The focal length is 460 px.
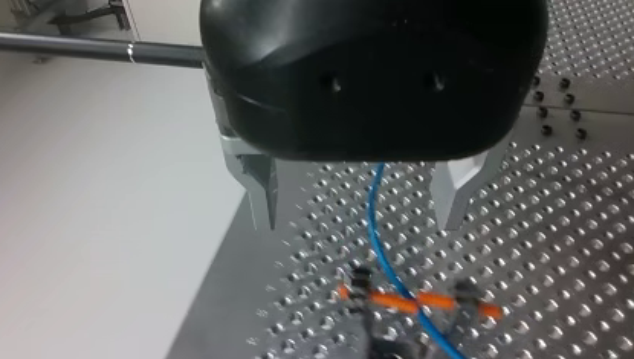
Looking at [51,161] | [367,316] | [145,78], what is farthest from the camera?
[145,78]

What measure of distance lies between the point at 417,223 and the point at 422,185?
0.044m

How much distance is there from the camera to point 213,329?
1.001 ft

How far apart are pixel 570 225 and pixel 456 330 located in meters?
0.136

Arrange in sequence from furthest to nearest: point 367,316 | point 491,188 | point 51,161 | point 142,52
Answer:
point 51,161, point 142,52, point 491,188, point 367,316

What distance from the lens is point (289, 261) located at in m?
0.343

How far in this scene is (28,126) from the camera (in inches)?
65.90

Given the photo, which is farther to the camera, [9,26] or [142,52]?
[9,26]

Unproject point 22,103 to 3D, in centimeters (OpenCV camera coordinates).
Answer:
(-111.8, -29.0, 178.1)

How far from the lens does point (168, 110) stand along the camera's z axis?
1702 millimetres

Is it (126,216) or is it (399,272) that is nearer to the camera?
(399,272)

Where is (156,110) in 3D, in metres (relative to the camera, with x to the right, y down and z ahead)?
(-0.584, -0.250, 1.705)

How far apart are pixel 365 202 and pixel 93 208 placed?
1214 mm

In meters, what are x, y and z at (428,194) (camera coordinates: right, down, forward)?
(0.093, 0.013, 0.386)

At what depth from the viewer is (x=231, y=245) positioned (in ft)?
1.174

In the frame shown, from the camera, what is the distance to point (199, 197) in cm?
139.1

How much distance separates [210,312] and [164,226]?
1.058 meters

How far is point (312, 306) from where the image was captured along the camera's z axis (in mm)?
316

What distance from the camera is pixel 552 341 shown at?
28.7cm

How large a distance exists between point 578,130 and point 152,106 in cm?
156.2

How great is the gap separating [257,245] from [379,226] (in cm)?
9.6

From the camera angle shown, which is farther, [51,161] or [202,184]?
[51,161]

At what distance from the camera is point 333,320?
0.306 m
